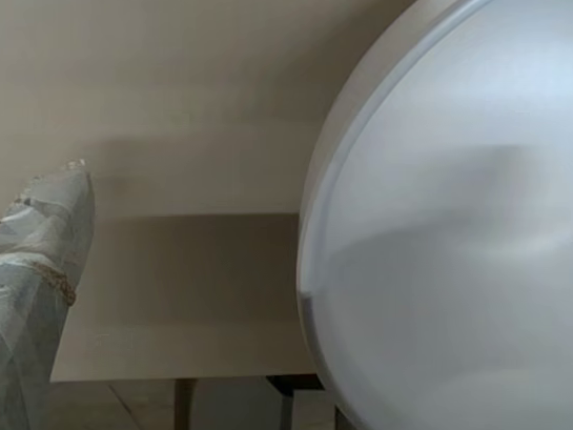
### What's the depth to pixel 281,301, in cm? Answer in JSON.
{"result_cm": 20.7}

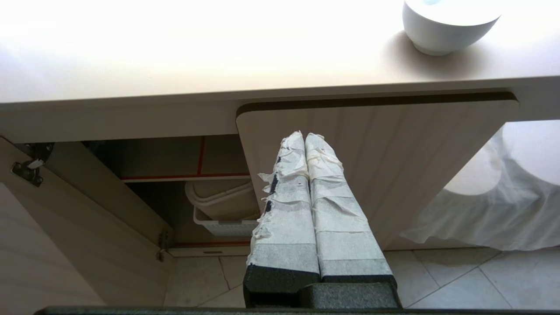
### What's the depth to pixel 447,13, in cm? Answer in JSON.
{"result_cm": 39.4}

